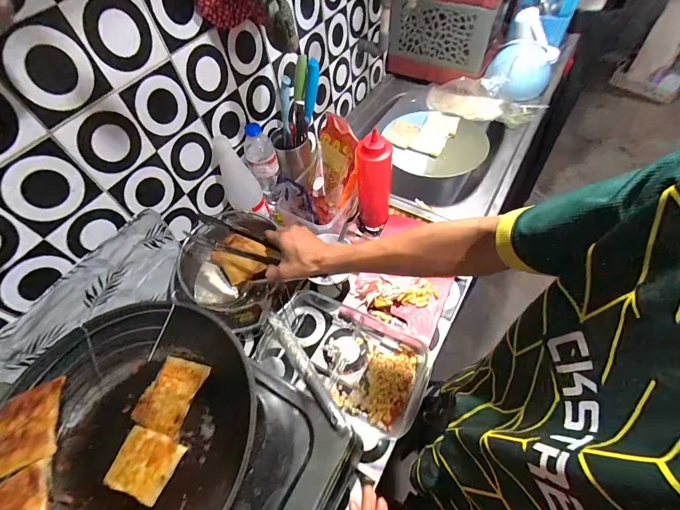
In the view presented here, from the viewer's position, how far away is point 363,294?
26.42 inches

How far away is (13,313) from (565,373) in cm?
66.4

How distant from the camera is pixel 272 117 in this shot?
71.8 cm

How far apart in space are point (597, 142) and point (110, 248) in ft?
8.299

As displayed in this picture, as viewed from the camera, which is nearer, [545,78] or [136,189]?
[136,189]

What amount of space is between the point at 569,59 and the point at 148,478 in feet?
5.192

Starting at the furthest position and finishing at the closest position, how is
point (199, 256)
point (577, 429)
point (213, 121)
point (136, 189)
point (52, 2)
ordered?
point (199, 256) > point (213, 121) > point (136, 189) > point (52, 2) > point (577, 429)

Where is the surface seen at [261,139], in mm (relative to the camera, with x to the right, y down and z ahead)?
(-158, -232, 662)

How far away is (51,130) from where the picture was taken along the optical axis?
0.401m

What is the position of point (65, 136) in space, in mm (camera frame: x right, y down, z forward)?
(-347, -149, 415)

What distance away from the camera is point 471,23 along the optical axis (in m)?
0.931

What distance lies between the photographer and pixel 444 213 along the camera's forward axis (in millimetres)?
787

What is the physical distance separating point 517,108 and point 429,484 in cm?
96.1

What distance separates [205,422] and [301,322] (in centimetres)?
25.9

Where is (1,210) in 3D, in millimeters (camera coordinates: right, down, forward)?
(-405, -53, 393)

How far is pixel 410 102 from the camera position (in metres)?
0.914

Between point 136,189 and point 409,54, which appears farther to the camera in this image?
point 409,54

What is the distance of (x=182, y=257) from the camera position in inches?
25.42

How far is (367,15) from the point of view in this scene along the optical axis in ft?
2.757

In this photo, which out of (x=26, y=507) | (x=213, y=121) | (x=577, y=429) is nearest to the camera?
(x=577, y=429)

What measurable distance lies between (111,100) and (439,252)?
0.481 meters

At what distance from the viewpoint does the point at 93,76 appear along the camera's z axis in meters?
0.414

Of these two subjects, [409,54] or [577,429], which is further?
[409,54]
